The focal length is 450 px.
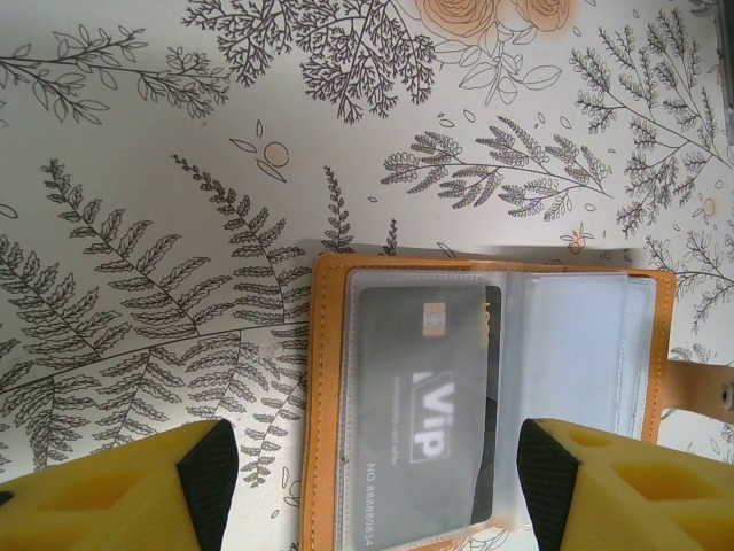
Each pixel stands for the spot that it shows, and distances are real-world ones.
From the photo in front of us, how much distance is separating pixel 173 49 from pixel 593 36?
163 mm

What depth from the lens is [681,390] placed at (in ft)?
0.633

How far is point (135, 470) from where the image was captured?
0.070 m

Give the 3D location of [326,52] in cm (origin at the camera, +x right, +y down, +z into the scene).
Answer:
(-1.4, -6.9, 13.6)

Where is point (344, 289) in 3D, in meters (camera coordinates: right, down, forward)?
(-0.008, 0.004, 0.135)

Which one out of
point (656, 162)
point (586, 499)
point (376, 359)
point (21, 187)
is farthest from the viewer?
point (656, 162)

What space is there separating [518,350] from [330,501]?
0.082 m

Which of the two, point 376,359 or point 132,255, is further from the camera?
point 376,359

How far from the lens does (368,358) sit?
13.8 cm

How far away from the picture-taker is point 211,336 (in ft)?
0.420

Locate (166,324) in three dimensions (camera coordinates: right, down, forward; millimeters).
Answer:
(-56, 13, 123)

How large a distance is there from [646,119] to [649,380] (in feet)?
0.379

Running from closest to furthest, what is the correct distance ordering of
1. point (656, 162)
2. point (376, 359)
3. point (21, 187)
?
point (21, 187) → point (376, 359) → point (656, 162)

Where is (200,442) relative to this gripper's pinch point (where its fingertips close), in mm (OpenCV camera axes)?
(-32, -5, -15)

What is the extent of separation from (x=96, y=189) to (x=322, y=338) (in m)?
0.072

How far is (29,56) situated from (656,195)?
23.8 cm

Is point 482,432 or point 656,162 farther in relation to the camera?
point 656,162

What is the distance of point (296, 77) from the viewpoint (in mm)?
133

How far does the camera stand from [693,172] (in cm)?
21.7

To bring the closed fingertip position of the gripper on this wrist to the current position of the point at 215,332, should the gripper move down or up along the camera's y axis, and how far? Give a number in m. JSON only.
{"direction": "up", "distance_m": 0.018}

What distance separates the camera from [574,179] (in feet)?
0.602

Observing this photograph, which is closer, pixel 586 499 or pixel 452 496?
pixel 586 499

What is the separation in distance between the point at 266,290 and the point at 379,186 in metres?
0.050

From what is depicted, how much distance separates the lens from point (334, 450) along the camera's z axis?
137mm

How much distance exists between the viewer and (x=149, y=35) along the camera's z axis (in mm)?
116

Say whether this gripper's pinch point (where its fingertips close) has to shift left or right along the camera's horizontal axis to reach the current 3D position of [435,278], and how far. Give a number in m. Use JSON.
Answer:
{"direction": "right", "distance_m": 0.019}

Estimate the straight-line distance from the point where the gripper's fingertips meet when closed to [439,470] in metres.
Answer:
0.068
